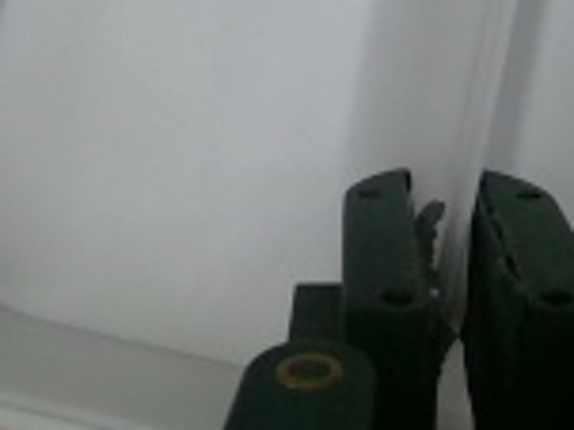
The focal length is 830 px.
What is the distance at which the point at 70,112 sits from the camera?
0.657 ft

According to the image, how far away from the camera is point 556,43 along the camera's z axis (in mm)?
185

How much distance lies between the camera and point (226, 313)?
0.638 ft

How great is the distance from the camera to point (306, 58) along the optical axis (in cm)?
19.1

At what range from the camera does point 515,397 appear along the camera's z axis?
0.262ft

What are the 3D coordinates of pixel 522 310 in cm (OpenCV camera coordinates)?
(2.3, 0.9, 7.9)

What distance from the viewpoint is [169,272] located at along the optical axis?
0.20 m

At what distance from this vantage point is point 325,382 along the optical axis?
72 mm

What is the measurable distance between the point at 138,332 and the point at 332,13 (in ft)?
0.29

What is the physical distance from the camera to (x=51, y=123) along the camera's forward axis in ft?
0.66

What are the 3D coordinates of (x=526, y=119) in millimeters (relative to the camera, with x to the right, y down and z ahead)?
(56, -22, 187)

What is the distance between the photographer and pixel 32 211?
0.662 feet

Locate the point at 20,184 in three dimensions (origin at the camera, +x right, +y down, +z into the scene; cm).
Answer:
(-6.3, -0.7, 20.2)
